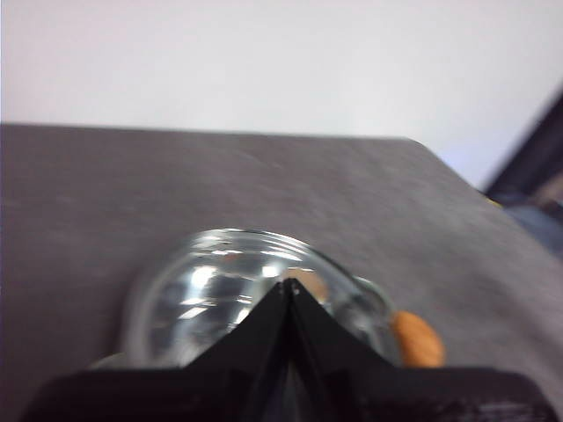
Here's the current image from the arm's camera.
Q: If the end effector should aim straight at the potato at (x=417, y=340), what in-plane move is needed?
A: Right 0.157 metres; down 0.246 metres
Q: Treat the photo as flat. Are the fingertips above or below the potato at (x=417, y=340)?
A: Above
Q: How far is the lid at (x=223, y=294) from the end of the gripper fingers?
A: 0.278 metres
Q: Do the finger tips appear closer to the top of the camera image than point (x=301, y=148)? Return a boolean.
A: False
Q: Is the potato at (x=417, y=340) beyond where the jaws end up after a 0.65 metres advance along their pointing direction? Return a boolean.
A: False
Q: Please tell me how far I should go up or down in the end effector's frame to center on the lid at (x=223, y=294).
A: Down 0.144 metres
